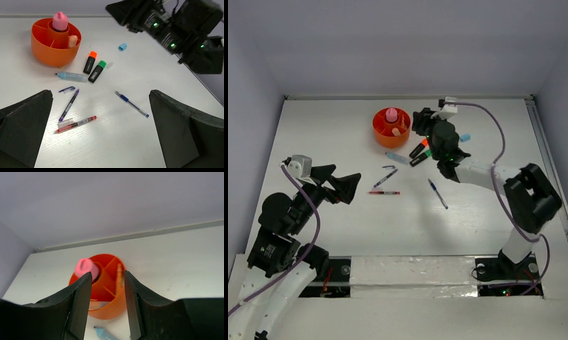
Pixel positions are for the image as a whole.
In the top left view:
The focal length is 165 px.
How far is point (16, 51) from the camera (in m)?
0.52
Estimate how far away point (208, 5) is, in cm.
26.0
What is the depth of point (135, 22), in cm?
36.2
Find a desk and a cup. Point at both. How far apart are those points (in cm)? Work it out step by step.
Desk: at (13, 85), depth ≈ 44.2 cm
Cup: at (43, 51), depth ≈ 46.3 cm
Difference across the image ≈ 11.9 cm
Depth difference = 46.3 - 44.2 = 2.1 cm
Total distance = √(difference across the image² + depth difference²) = √(11.9² + 2.1²) = 12.1 cm
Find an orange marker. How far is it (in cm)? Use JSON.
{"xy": [90, 62], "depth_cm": 58.2}
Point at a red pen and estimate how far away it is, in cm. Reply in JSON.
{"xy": [76, 124], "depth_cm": 42.8}
